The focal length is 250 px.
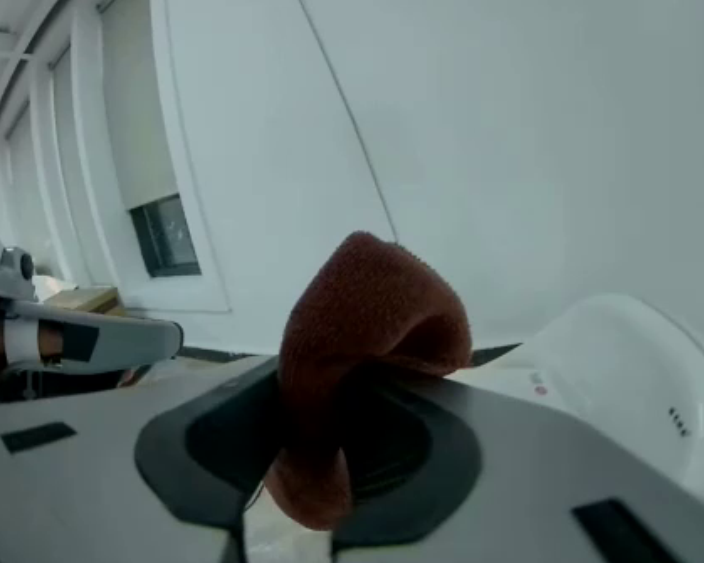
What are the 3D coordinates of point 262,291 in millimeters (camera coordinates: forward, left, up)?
(1121, 403, -54)

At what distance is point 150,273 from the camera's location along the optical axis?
4.968 feet

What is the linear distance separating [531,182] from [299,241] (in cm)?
88.1

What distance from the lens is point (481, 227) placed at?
84.5 cm

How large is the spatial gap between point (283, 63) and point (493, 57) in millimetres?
749

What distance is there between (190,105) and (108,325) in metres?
1.195

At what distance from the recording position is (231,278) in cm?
112.5

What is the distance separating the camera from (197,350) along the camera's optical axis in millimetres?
1337

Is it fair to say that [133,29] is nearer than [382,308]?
No

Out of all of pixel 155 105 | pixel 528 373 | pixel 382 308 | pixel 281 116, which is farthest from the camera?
pixel 155 105

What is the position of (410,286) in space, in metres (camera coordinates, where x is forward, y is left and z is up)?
(0.084, -0.019, -0.002)

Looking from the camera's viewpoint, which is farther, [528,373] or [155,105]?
[155,105]

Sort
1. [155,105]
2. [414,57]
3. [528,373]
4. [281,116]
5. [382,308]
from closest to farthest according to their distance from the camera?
[382,308] < [528,373] < [414,57] < [281,116] < [155,105]

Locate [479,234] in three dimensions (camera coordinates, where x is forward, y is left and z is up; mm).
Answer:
(856, -454, 153)

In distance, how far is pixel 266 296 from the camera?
1129 mm

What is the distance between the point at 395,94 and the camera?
27.78 inches

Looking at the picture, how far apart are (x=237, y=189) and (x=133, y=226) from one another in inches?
44.46

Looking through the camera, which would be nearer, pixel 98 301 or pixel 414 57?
pixel 414 57

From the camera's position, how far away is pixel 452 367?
0.095 metres

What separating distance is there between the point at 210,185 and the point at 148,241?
936 millimetres

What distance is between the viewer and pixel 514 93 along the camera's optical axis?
63.4 centimetres

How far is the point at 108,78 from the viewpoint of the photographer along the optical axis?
2.880 feet

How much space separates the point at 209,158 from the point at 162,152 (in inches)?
20.47
